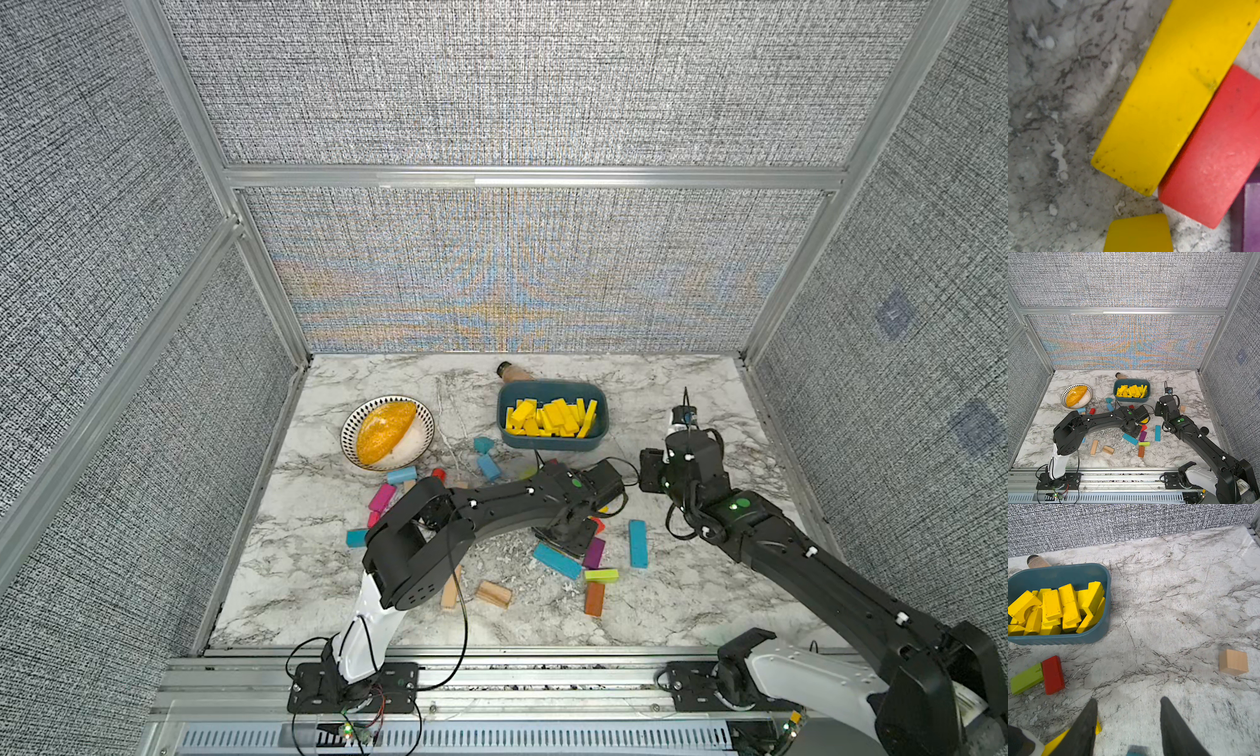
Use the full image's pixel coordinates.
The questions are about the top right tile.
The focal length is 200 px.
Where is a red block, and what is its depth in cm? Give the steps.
Location: (1223, 146)
Opposite edges: (1193, 130), (1254, 168)
Span in pixels = sqrt((1254 - 1193)^2 + (168 - 130)^2) = 72 px
Actual span ≈ 3.0 cm
Distance = focal length * actual span / span in pixels = 200 * 3.0 / 72 = 8.3 cm
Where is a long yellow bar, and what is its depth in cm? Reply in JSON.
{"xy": [1186, 74], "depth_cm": 7.1}
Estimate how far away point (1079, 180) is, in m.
0.098
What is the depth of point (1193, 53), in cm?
7.0
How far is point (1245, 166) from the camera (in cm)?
8.1
